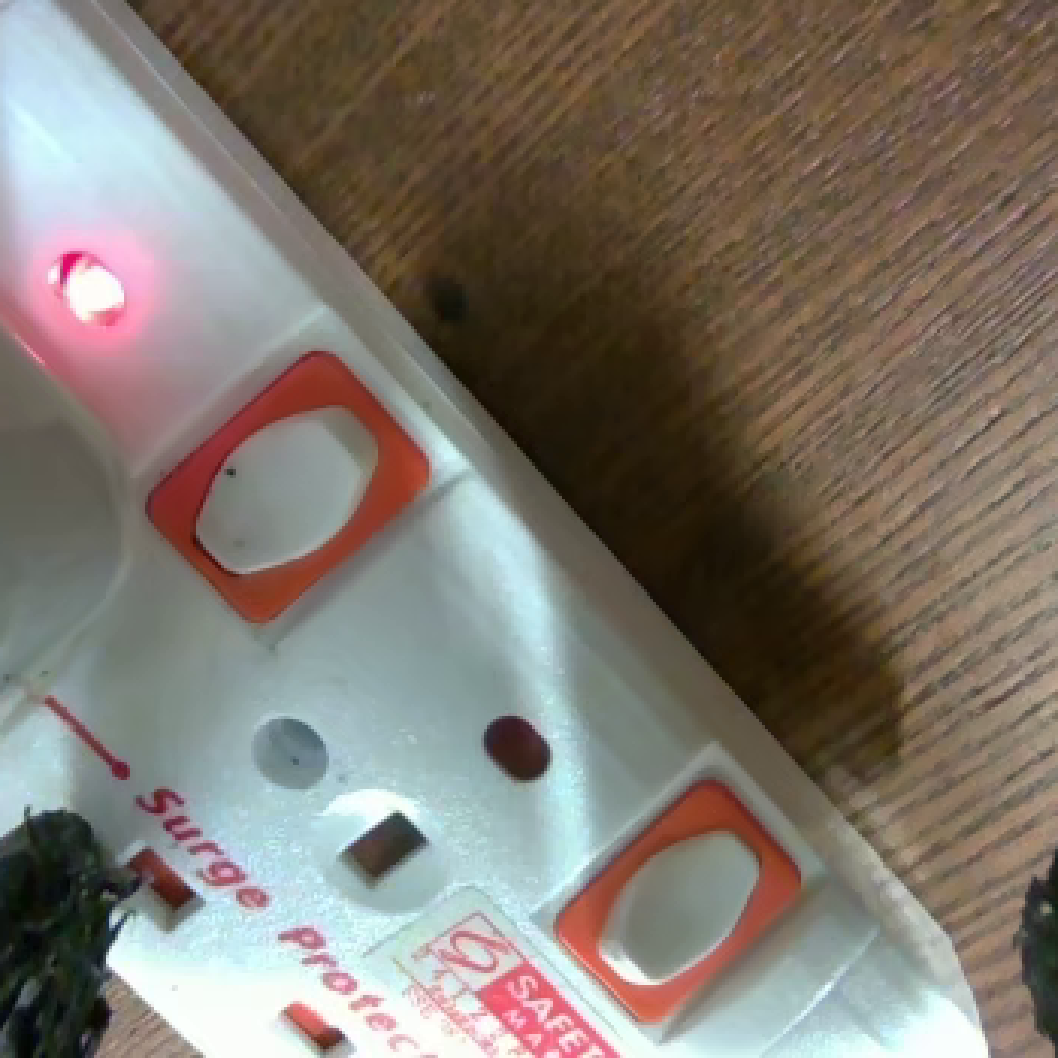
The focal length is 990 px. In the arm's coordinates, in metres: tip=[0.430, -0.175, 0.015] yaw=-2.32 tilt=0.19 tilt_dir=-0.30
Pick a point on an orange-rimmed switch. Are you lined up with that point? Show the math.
Orange-rimmed switch: pixel (687, 896)
Spot straight below the gripper: (578, 870)
Gap right in the image ~ 0.011 m
Gap up in the image ~ -0.001 m
Image right, in the arm's axes = (cos(yaw), sin(yaw)) = (cos(-2.32), sin(-2.32)) = (-0.681, -0.732)
Image up, in the arm's axes = (-sin(yaw), cos(yaw)) = (0.732, -0.681)
Move = gap right * image right + gap up * image up = 0.011 * (-0.681, -0.732) + (-0.001) * (0.732, -0.681) = (-0.008, -0.007) m
Target = tip + move = (0.430, -0.175) + (-0.008, -0.007) = (0.422, -0.182) m
Distance to move = sqrt((-0.008)**2 + (-0.007)**2) = 0.011 m
Lined up (within 0.02 m)? 0.011 < 0.02, so yes
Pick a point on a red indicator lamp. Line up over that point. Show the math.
Red indicator lamp: pixel (89, 288)
Spot straight below the gripper: (578, 870)
Gap right in the image ~ -0.042 m
Gap up in the image ~ 0.055 m
Image right, in the arm's axes = (cos(yaw), sin(yaw)) = (cos(-2.32), sin(-2.32)) = (-0.681, -0.732)
Image up, in the arm's axes = (-sin(yaw), cos(yaw)) = (0.732, -0.681)
Move = gap right * image right + gap up * image up = -0.042 * (-0.681, -0.732) + 0.055 * (0.732, -0.681) = (0.069, -0.007) m
Target = tip + move = (0.430, -0.175) + (0.069, -0.007) = (0.499, -0.182) m
Distance to move = sqrt(0.069**2 + (-0.007)**2) = 0.069 m
Lined up already (within 0.02 m)? 0.069 >= 0.02, so no
